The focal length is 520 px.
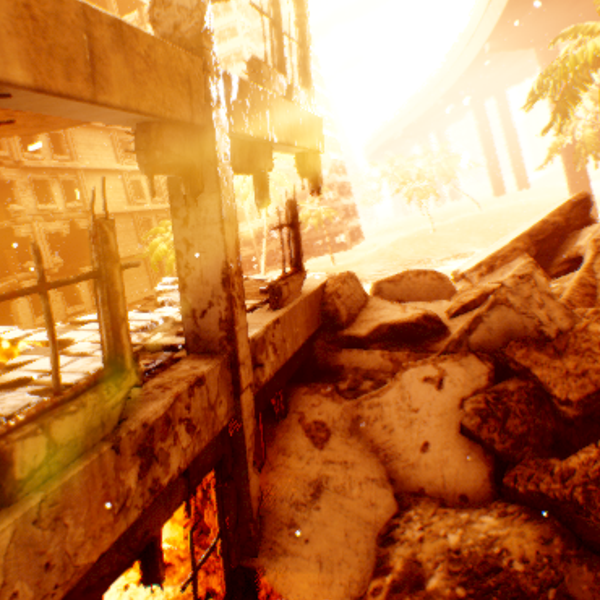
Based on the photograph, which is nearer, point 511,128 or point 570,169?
point 570,169

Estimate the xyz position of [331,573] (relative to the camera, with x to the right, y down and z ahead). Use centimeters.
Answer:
(27, 281, 573)

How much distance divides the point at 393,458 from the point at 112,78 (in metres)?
5.48

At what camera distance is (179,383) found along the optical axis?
4.60 m

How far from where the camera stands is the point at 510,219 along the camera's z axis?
58.9m

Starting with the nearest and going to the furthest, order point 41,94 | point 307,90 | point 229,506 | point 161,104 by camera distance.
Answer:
1. point 41,94
2. point 161,104
3. point 229,506
4. point 307,90

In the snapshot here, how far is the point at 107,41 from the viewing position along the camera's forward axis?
3.44 metres

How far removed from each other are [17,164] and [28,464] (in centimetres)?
2887

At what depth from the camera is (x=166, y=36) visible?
4.90m

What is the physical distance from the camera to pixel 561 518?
5.39 metres

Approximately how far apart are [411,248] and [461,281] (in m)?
41.8

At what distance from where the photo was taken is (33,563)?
280 centimetres

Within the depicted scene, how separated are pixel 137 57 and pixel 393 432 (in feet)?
17.7

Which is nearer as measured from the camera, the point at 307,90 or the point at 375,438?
the point at 375,438

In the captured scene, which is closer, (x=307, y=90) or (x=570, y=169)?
(x=307, y=90)

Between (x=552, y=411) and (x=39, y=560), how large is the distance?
5.30 m

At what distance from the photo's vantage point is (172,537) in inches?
264

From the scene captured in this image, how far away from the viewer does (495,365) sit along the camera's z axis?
676 centimetres

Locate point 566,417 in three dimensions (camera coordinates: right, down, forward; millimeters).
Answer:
(2720, 1194, 6067)

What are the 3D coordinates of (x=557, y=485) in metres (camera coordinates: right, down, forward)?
(2.31, 1.69, 5.40)

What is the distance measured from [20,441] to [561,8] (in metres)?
51.5

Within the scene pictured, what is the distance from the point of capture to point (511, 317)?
674cm

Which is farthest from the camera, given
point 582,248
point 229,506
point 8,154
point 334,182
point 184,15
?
point 334,182
